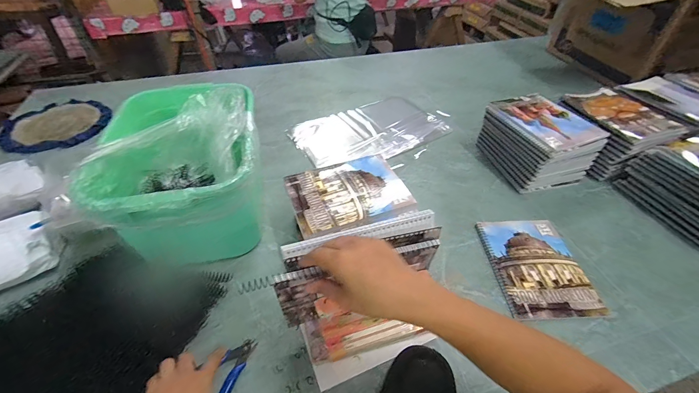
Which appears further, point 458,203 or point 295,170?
point 295,170

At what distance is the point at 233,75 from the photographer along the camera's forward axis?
3.724ft

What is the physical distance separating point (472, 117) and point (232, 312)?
802 millimetres

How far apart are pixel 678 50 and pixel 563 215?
0.71 m

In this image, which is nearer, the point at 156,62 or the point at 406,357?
the point at 406,357

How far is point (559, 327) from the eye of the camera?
0.48 metres

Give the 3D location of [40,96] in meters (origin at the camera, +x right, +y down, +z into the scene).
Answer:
(-1.045, -0.339, 1.058)

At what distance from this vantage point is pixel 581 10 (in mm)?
1116

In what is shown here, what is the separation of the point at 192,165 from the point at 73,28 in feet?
6.31

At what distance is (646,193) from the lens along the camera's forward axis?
2.209ft

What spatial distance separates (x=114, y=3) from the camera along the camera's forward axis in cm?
178.4

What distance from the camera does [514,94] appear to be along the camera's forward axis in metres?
1.01

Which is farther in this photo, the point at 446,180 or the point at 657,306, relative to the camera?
the point at 446,180

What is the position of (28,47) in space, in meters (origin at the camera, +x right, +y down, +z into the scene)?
(-1.853, -0.864, 1.809)

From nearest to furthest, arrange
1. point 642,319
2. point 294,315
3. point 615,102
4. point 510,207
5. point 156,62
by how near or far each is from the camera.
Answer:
point 294,315 < point 642,319 < point 510,207 < point 615,102 < point 156,62

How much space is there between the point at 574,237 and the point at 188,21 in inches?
81.50

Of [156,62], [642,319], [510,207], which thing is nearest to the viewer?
[642,319]

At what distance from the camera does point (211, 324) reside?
485 mm

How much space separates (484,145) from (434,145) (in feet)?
0.41

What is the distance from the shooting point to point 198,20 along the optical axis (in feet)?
5.85

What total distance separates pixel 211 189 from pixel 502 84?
3.340 ft

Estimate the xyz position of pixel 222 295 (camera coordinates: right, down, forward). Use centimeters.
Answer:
(-21.2, 16.5, 52.1)

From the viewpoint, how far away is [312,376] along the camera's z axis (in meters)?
0.44
